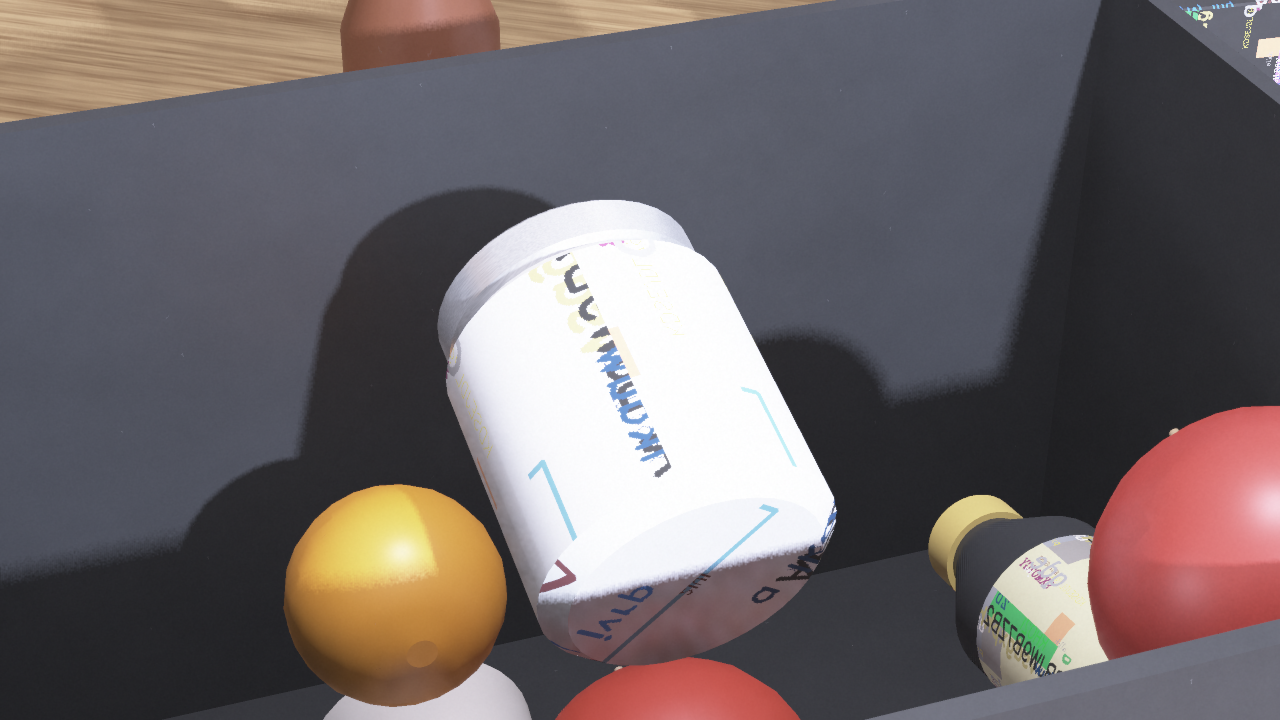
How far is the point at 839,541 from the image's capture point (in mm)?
801

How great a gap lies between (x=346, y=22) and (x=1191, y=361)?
340mm

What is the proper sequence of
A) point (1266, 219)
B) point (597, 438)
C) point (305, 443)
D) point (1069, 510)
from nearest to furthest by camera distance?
point (597, 438), point (1266, 219), point (305, 443), point (1069, 510)

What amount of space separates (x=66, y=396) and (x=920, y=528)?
307mm

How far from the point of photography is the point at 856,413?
772mm

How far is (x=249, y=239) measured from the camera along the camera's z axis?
2.163 feet

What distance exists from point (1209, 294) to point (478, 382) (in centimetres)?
23.7

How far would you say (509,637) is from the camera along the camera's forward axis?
77.4 centimetres

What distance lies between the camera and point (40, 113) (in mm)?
1100

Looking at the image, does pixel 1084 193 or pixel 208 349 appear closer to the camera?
pixel 208 349

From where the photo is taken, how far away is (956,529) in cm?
68.1

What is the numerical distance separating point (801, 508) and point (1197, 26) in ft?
0.712

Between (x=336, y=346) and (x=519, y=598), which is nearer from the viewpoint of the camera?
(x=336, y=346)

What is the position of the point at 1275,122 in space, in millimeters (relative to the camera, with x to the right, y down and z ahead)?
(177, -66, 639)

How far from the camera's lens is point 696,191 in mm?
703

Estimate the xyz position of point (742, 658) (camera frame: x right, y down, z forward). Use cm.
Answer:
(3.4, 10.0, 76.9)

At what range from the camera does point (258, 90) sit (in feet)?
2.096
